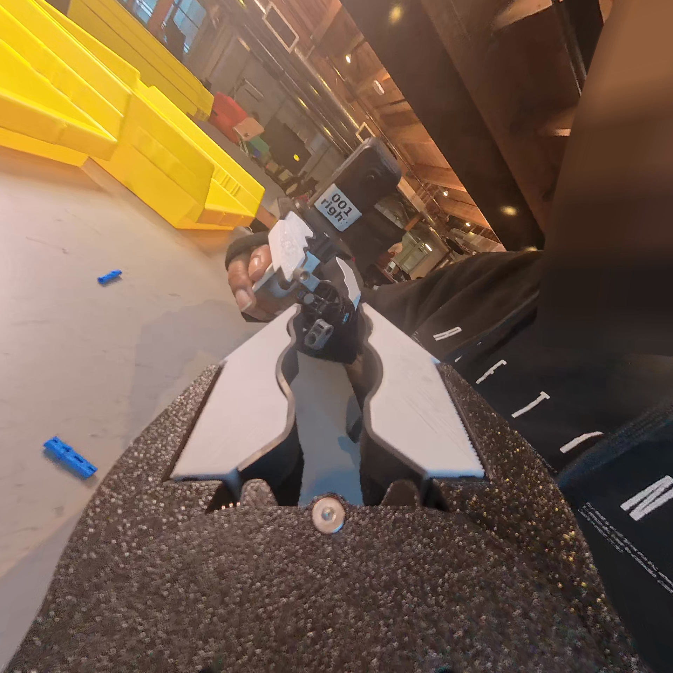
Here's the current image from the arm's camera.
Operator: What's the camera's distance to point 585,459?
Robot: Roughly 19.1 cm from the viewpoint.
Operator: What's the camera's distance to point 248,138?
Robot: Roughly 276.2 cm from the viewpoint.
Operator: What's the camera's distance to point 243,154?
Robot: Roughly 154.4 cm from the viewpoint.
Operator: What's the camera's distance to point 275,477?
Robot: Roughly 7.1 cm from the viewpoint.
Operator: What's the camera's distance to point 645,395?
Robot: Roughly 19.9 cm from the viewpoint.
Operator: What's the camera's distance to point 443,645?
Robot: Roughly 3.8 cm from the viewpoint.
